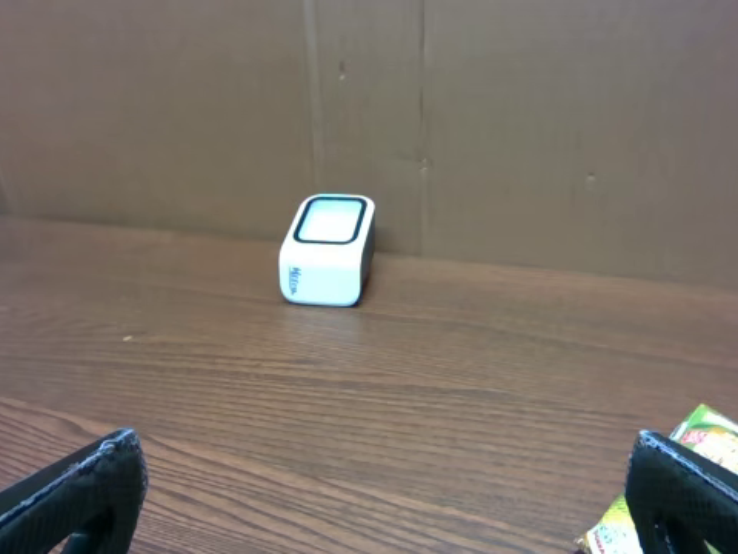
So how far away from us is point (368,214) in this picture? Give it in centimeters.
~56.5 cm
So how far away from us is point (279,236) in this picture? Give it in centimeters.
~73.4 cm
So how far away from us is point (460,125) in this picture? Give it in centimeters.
~58.0 cm
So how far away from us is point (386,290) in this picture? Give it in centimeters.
~57.3 cm
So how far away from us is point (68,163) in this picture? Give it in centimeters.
~82.0 cm
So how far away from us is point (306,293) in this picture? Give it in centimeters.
~54.8 cm
